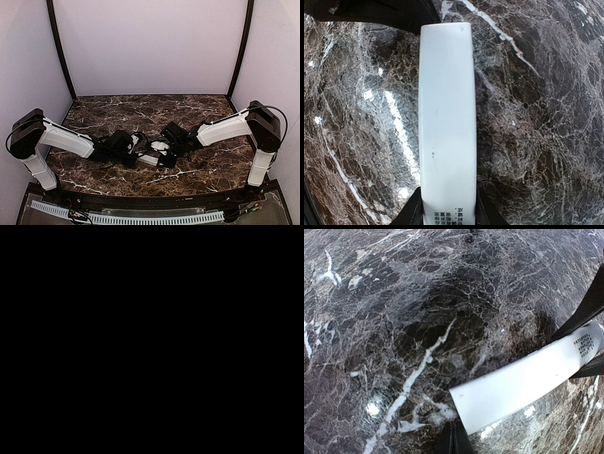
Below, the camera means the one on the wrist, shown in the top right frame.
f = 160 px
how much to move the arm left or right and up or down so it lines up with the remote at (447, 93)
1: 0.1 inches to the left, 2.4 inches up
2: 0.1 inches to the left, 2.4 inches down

1: 0.1 inches to the left, 2.4 inches up

